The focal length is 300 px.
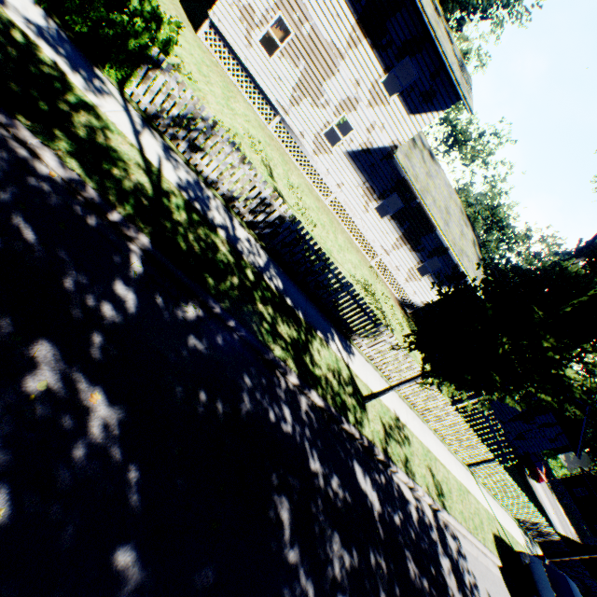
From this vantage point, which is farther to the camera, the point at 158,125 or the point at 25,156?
the point at 158,125

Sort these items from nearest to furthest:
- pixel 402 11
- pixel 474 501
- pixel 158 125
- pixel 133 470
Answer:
pixel 133 470 → pixel 158 125 → pixel 474 501 → pixel 402 11

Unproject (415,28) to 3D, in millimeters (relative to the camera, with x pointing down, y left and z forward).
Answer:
(-11938, -5175, 13195)

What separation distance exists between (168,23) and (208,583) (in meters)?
10.1

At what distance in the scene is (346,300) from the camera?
941 centimetres

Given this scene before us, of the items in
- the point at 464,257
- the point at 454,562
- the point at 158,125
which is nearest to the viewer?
the point at 158,125

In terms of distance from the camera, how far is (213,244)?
21.4 feet

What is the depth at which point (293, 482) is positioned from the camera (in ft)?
16.7

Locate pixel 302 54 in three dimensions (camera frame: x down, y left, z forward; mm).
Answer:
(-11549, -199, 14133)

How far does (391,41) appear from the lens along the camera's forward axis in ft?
44.4

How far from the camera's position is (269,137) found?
15.4 metres

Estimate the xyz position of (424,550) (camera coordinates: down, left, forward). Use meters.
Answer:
(6.20, -3.10, 7.33)

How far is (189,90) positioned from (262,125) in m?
9.88

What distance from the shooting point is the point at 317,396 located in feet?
22.3

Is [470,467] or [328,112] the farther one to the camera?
[328,112]

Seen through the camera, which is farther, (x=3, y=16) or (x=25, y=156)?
(x=3, y=16)

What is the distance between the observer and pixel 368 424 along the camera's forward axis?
8070 millimetres

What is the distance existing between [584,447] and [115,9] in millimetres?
89233

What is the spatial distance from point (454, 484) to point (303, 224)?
38.1 ft

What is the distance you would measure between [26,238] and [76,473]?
9.26ft

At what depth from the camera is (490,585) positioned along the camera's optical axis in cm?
936

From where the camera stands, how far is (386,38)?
13.5 m

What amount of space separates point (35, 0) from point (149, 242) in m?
5.54
